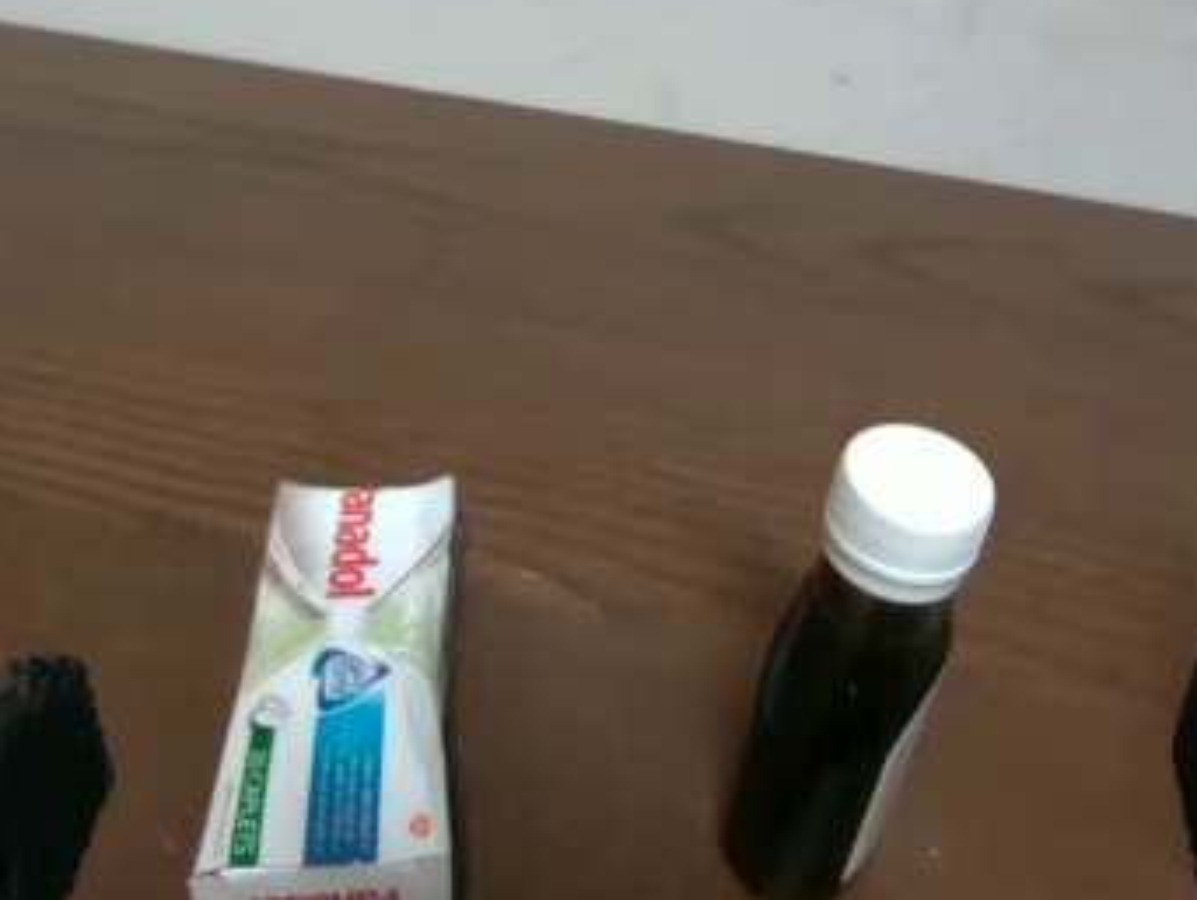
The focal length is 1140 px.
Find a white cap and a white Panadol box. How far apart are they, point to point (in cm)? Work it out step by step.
White cap: pixel (911, 488), depth: about 21.3 cm
White Panadol box: pixel (330, 807), depth: about 23.3 cm
Gap across the image: about 13.3 cm
Depth gap = 23.3 - 21.3 = 2.0 cm
Distance = sqrt(gap across the image^2 + depth gap^2) = sqrt(13.3^2 + 2.0^2) = 13.4 cm
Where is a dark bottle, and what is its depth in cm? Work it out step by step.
Location: (859, 653)
Opposite edges: (773, 637), (932, 694)
Span in the image = sqrt((932 - 773)^2 + (694 - 637)^2) = 169 px
True span: about 3.3 cm
Distance = focal length * true span / span in the image = 1140 * 3.3 / 169 = 22.3 cm
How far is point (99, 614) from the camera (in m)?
0.310
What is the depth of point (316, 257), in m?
0.484
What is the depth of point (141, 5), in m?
0.662
